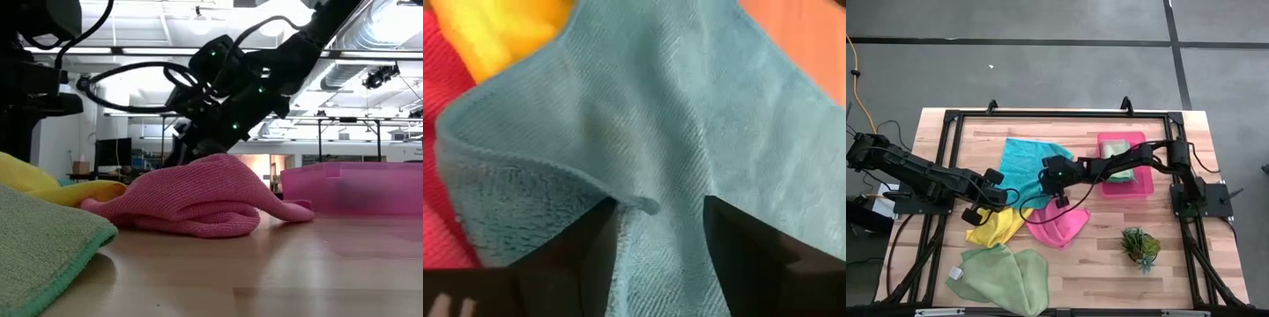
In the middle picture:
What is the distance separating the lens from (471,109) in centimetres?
10.5

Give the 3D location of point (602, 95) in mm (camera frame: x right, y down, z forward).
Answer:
(-17, -33, 149)

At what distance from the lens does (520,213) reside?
0.102 metres

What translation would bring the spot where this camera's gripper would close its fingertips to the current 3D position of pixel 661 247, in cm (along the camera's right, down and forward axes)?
(0.2, 2.3, 2.3)

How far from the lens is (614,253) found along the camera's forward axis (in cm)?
9.6

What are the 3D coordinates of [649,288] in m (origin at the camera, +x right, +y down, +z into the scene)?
(0.006, 0.056, 0.123)

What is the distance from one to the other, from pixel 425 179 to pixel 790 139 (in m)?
0.212

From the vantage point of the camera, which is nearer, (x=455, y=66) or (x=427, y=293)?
(x=427, y=293)

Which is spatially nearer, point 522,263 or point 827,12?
point 522,263

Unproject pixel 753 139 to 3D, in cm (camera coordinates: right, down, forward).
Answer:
(7.9, -1.2, 18.8)

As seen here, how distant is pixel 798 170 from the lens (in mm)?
191

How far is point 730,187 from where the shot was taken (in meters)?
0.165

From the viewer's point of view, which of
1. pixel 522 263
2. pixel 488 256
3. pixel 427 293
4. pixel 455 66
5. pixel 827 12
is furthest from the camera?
pixel 827 12

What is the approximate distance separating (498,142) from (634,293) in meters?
0.082

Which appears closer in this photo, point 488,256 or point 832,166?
point 488,256

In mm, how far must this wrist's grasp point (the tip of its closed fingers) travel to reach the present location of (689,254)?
42

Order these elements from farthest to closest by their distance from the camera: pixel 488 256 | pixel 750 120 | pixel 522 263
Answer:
pixel 750 120
pixel 488 256
pixel 522 263

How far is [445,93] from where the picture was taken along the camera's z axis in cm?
11.5

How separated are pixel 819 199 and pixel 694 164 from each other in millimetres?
98

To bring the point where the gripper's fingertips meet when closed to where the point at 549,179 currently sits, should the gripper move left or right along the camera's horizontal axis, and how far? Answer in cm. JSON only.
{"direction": "left", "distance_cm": 4.3}

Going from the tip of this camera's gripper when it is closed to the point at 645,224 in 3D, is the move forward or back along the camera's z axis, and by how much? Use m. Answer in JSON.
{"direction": "forward", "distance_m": 0.022}

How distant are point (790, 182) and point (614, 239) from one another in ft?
0.461

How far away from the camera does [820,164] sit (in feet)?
0.660

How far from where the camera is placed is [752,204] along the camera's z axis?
165 mm

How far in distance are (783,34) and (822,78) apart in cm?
5.2

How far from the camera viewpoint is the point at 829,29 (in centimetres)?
29.5

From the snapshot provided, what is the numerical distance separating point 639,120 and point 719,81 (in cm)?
7.7
